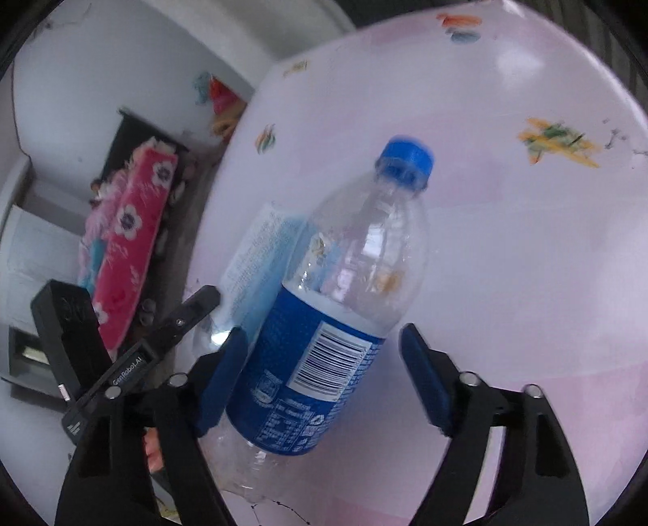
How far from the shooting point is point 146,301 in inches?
65.04

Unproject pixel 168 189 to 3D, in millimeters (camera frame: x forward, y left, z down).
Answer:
(1778, 1317, -656)

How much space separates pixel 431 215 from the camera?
0.143 meters

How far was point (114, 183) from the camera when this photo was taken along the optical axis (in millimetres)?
1739

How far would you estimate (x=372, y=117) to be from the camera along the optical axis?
200 millimetres

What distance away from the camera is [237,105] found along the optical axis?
90.4 cm

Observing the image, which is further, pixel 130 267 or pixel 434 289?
pixel 130 267

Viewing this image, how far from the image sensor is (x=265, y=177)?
0.261 meters

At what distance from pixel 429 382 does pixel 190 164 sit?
95.14 inches

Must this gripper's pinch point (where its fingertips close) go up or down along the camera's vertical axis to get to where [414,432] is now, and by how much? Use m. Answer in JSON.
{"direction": "down", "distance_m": 0.056}

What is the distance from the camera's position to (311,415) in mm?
98

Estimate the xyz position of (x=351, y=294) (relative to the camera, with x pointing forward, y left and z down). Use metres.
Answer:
(0.100, -0.012, 0.012)

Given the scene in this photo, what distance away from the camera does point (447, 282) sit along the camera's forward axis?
0.127 metres

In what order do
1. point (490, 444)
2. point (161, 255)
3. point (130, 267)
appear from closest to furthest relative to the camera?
point (490, 444) < point (130, 267) < point (161, 255)

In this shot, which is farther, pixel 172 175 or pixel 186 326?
pixel 172 175

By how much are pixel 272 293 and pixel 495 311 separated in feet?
0.436

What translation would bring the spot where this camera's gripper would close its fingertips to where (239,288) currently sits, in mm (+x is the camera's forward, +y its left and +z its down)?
(46, 62, -20)

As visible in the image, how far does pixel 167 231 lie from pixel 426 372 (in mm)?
2286

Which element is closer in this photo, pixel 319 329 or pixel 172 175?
pixel 319 329

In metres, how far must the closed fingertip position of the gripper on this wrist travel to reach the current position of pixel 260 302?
0.053

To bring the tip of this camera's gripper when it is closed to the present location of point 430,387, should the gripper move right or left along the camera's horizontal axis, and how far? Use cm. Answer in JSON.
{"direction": "right", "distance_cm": 3.8}

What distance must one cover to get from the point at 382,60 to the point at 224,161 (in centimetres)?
27.5

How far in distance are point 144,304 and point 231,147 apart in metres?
1.898

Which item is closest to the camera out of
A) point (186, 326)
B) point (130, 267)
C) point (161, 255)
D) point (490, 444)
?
point (490, 444)

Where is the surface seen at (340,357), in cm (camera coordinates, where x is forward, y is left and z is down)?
(9.7, -0.8, 3.8)

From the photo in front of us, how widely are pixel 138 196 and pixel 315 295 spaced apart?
2.114 metres

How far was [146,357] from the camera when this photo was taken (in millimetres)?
110
